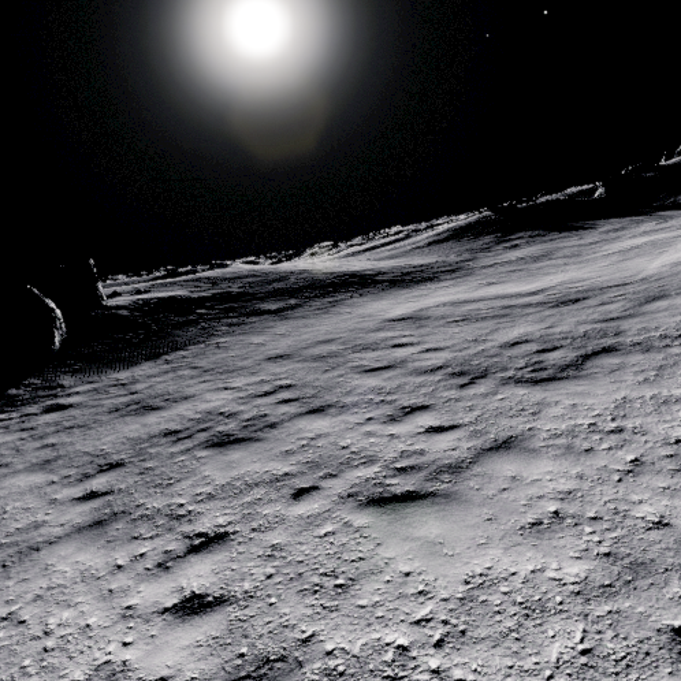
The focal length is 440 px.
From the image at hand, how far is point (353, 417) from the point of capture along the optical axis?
8.20 m

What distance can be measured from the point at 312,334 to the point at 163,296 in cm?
1493

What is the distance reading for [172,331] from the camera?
66.4 ft

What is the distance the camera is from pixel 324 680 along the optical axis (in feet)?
10.6

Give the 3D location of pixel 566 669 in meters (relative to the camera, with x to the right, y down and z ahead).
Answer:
(1.46, 2.11, 2.91)

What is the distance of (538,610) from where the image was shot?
338cm

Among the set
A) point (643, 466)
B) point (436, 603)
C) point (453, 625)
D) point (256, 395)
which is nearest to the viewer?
point (453, 625)

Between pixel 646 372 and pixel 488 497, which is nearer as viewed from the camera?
pixel 488 497

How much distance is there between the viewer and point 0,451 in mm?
10668

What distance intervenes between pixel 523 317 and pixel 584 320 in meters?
1.82

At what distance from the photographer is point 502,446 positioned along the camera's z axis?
595 centimetres

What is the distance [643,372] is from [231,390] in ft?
29.6

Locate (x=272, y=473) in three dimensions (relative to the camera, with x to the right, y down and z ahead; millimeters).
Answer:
(-1028, 2005, 6699)

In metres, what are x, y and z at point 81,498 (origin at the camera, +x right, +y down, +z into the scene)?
(-4.29, 2.60, 7.34)

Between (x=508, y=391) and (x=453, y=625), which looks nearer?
(x=453, y=625)

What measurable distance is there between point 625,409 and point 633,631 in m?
3.82

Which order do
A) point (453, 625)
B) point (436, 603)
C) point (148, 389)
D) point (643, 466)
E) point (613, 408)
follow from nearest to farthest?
point (453, 625)
point (436, 603)
point (643, 466)
point (613, 408)
point (148, 389)

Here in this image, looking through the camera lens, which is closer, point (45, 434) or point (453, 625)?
point (453, 625)

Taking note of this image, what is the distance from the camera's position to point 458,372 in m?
9.44

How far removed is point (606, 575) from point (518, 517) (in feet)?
3.18

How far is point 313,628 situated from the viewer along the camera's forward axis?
369 cm

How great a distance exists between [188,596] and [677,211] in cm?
4090

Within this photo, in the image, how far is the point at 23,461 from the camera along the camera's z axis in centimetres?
973
